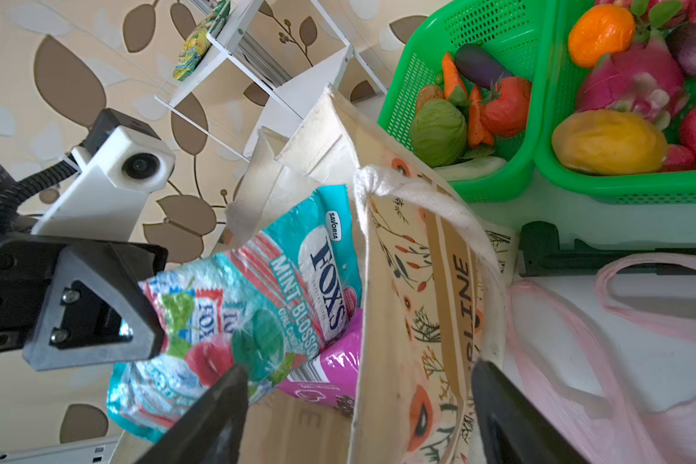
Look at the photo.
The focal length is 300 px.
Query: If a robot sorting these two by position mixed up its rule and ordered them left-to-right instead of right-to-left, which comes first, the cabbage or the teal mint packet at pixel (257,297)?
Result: The teal mint packet.
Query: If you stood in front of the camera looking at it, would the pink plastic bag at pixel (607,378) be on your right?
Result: No.
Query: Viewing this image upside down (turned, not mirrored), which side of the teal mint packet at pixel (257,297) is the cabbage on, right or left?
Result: Left.
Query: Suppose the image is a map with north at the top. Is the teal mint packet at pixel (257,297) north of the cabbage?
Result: No.
